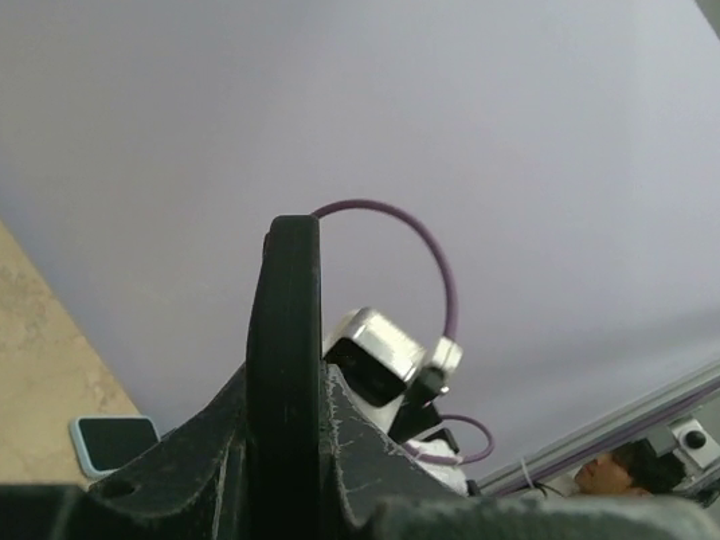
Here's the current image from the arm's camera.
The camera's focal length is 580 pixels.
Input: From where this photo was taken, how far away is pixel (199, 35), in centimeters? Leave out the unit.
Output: 73.2
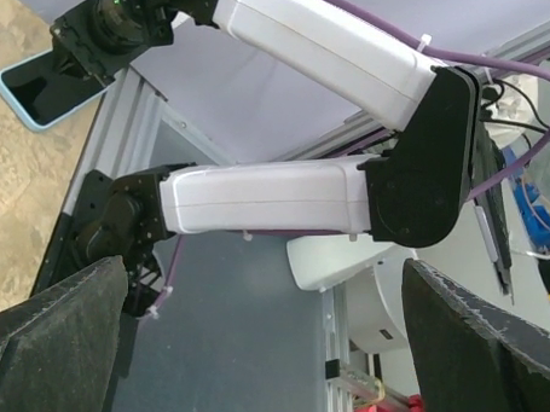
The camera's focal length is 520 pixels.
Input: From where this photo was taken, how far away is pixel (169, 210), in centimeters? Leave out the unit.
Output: 47.0
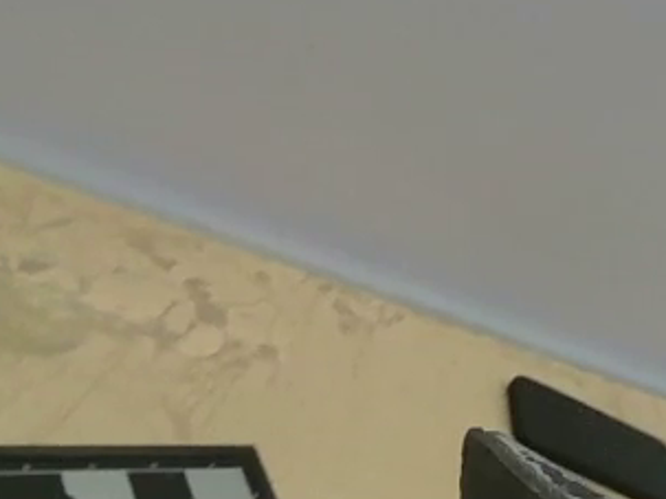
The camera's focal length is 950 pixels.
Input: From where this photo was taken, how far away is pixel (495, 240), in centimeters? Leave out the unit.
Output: 79.1
